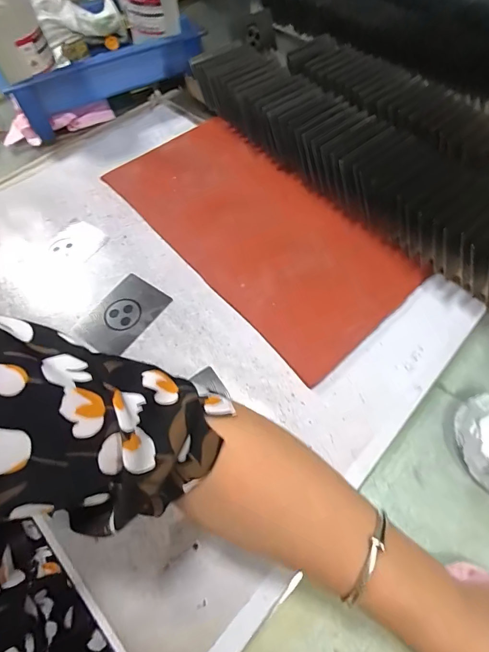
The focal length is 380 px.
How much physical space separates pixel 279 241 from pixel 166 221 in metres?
0.145

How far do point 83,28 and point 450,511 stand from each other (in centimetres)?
82.9

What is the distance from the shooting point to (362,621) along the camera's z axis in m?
0.288

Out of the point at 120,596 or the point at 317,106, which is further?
the point at 317,106

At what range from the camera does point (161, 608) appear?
0.287 m

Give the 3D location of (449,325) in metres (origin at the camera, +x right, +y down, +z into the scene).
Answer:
(0.207, -0.004, 0.388)

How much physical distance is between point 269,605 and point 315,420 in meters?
0.133

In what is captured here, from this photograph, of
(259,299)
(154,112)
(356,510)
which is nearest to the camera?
(356,510)

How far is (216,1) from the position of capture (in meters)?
0.904

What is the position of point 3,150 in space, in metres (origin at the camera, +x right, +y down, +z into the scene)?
(-0.371, -0.273, 0.564)

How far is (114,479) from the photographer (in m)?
0.205

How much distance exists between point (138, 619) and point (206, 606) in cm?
4.6

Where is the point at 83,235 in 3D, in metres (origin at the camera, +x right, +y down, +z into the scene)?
(-0.198, -0.114, 0.460)

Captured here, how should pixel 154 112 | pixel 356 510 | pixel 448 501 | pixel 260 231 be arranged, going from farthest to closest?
1. pixel 154 112
2. pixel 260 231
3. pixel 448 501
4. pixel 356 510

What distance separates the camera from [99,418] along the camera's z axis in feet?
0.640

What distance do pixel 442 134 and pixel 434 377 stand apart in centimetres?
26.1

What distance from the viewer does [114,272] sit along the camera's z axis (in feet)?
1.399

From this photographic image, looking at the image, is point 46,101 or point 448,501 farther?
point 46,101

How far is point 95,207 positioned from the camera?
0.484 metres

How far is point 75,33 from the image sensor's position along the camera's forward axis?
1.914 ft

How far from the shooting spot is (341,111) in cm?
42.1

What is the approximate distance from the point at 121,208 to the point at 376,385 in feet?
1.208

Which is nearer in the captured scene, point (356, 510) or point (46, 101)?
point (356, 510)
